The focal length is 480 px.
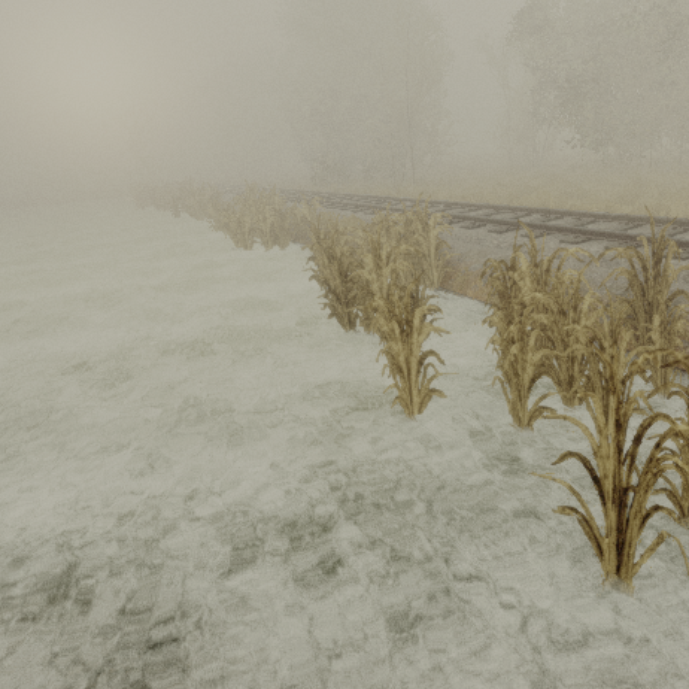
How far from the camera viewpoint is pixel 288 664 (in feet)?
11.2

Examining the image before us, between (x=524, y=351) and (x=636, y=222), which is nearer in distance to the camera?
(x=524, y=351)

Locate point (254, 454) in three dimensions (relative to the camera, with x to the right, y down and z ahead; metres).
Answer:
(-1.01, 1.21, 5.64)

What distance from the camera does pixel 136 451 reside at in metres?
6.00

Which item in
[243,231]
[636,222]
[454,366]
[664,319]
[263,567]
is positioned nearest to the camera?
[263,567]

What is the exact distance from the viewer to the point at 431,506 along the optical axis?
4507 millimetres

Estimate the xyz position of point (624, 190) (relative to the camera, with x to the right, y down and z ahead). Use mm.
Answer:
(9370, -5187, 15053)

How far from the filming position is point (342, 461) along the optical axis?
5.30m

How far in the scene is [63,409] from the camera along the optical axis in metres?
7.27

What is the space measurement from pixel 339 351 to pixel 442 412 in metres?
2.59

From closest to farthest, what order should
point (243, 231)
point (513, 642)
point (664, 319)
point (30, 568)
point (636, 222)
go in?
point (513, 642), point (30, 568), point (664, 319), point (636, 222), point (243, 231)

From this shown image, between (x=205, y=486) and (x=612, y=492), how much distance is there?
12.6ft

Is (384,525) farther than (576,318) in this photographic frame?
No

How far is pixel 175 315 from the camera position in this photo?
10907 millimetres

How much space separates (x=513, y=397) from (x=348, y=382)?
258 centimetres

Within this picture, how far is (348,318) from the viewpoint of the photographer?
26.8 ft

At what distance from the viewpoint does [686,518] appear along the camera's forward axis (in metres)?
3.75

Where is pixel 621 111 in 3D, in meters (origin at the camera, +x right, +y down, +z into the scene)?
(12.41, -10.48, 19.81)

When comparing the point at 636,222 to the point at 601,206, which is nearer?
the point at 636,222

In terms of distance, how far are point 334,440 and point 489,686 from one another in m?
2.95
